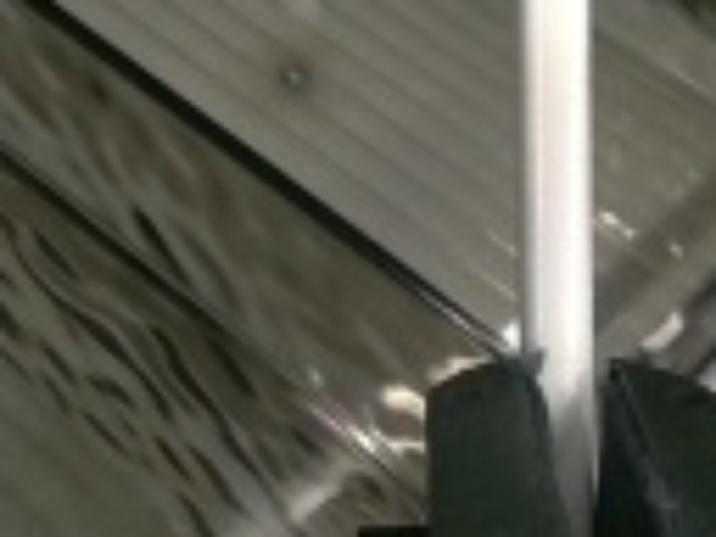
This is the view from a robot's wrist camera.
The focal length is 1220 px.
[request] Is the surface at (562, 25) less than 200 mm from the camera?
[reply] Yes.
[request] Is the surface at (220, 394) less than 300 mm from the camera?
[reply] Yes.
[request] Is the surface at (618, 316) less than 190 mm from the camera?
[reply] No.
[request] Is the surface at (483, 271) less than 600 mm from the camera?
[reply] Yes.
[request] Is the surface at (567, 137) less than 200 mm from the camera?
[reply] Yes.
